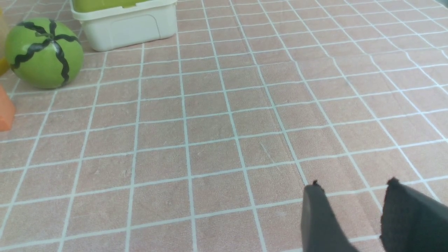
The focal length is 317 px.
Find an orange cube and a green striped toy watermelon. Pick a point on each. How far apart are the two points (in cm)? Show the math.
Orange cube: pixel (5, 111), depth ≈ 32.0 cm
Green striped toy watermelon: pixel (44, 52), depth ≈ 33.2 cm
Gap across the image ≈ 7.0 cm
Depth gap = 33.2 − 32.0 = 1.2 cm
Total distance = √(gap across the image² + depth gap²) = √(7.0² + 1.2²) = 7.1 cm
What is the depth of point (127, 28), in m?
0.428
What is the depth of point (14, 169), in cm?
29.5
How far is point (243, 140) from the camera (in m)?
0.298
